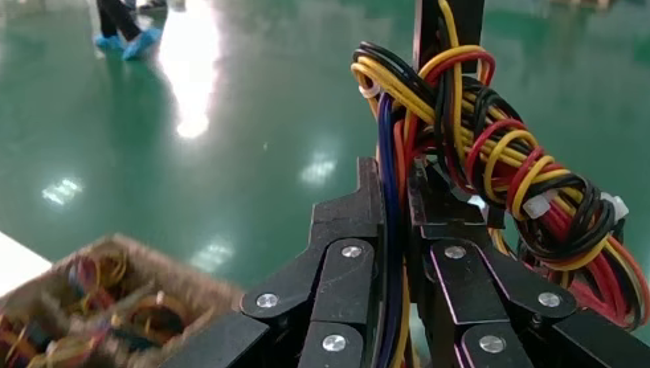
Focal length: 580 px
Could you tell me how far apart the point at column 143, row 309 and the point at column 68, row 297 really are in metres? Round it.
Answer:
About 0.10 m
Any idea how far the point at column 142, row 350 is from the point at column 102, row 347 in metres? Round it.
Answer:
About 0.03 m
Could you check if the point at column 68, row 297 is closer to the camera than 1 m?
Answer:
Yes
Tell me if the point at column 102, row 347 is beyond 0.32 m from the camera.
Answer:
Yes
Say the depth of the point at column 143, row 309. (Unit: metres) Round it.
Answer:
About 0.57 m
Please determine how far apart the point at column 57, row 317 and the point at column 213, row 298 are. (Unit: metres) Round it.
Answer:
About 0.15 m
